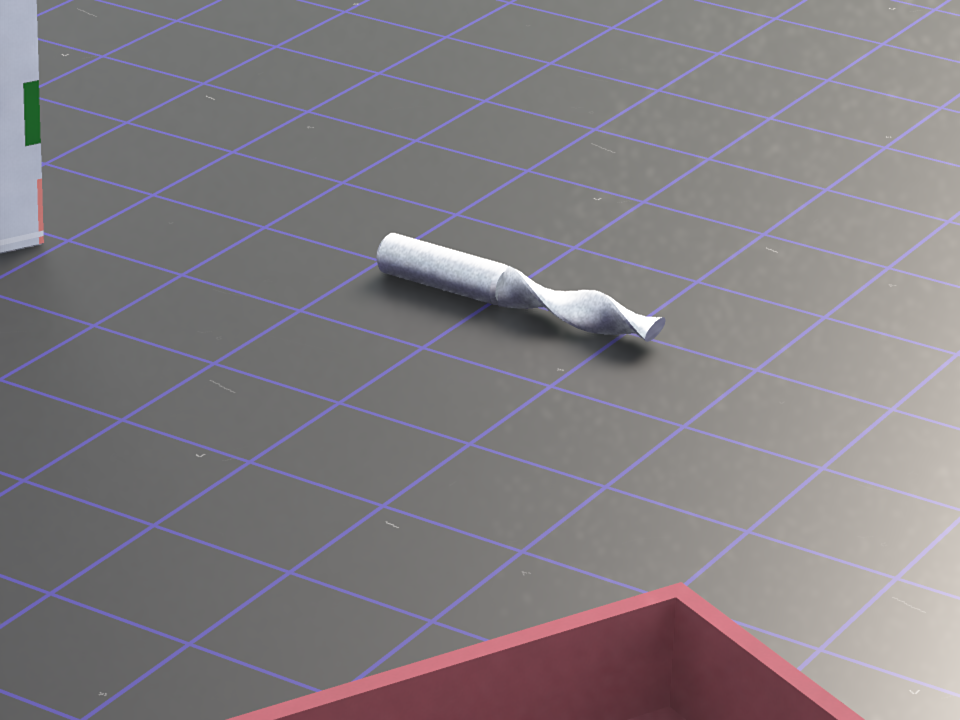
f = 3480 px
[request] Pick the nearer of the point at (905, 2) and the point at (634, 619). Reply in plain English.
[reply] In the comparison between the point at (905, 2) and the point at (634, 619), the closer to the camera is the point at (634, 619).
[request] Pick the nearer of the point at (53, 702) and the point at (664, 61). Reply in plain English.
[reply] In the comparison between the point at (53, 702) and the point at (664, 61), the closer to the camera is the point at (53, 702).
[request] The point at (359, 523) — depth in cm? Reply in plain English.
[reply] In camera coordinates, the point at (359, 523) has a depth of 88.6 cm.
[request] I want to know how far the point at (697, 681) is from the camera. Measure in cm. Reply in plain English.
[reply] From the lens, the point at (697, 681) is about 79.3 cm away.
